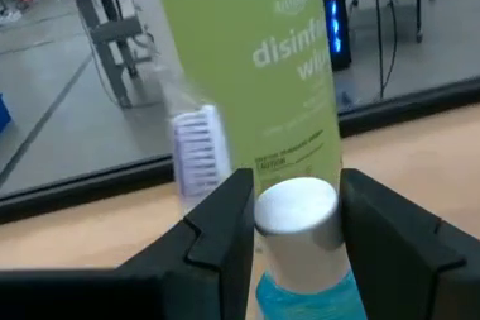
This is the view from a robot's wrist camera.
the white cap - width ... 1.8 centimeters
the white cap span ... 2.9 centimeters
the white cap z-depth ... 9.6 centimeters
